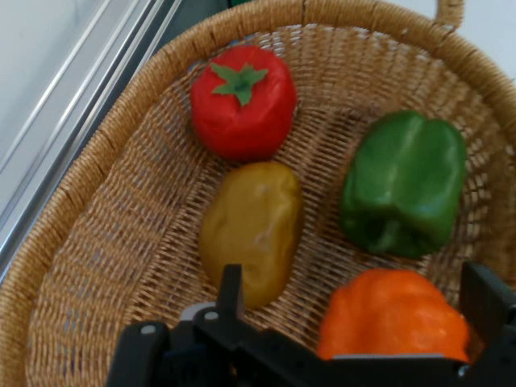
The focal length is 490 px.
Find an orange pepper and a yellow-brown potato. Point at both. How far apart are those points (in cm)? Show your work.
Orange pepper: pixel (391, 312), depth ≈ 24.1 cm
Yellow-brown potato: pixel (253, 218), depth ≈ 28.6 cm
Difference in the image plane ≈ 8.1 cm
Depth difference = 28.6 − 24.1 = 4.5 cm
Distance = √(difference in the image plane² + depth difference²) = √(8.1² + 4.5²) = 9.3 cm
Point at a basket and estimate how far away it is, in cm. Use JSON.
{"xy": [106, 261], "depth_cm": 32.7}
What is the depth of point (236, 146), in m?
0.321
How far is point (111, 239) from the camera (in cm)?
32.9
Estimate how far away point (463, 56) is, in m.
0.313
